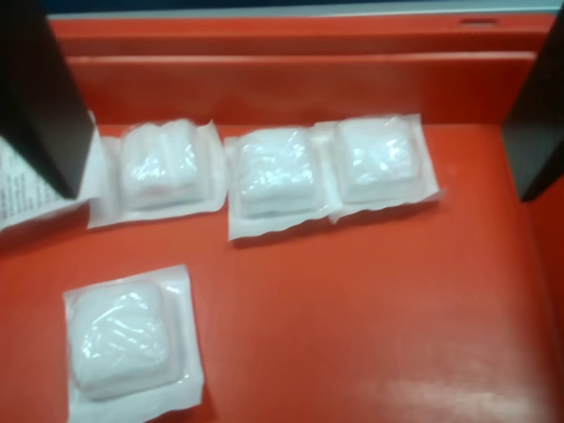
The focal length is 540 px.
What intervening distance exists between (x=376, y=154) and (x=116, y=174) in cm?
16.2

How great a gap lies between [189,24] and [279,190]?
113 mm

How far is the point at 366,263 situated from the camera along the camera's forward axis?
31.8 centimetres

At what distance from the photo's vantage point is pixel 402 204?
13.26 inches

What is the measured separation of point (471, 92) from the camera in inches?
13.45

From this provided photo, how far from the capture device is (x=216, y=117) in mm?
370

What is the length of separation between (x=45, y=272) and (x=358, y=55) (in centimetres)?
22.7

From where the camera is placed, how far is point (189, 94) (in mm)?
352

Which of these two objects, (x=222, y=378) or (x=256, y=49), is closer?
(x=222, y=378)

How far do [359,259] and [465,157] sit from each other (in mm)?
104

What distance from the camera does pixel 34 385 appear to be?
0.29m

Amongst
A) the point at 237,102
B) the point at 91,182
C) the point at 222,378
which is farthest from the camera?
the point at 237,102

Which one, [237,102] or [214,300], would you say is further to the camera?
[237,102]

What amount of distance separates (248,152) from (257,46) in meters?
0.06

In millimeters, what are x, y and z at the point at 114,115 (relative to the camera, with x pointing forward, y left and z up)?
(372, 116, 63)

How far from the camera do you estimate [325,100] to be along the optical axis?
1.150ft

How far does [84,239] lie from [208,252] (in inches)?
3.07

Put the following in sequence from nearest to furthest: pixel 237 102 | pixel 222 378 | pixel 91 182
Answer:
1. pixel 222 378
2. pixel 91 182
3. pixel 237 102

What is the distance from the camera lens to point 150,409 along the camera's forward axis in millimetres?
269

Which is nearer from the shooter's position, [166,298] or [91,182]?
[166,298]

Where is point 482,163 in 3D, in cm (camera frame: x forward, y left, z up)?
(35.1, -13.0, 2.8)

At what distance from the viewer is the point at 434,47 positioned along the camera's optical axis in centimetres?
31.7

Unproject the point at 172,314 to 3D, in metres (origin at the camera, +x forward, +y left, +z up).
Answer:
(0.291, 0.059, -0.059)
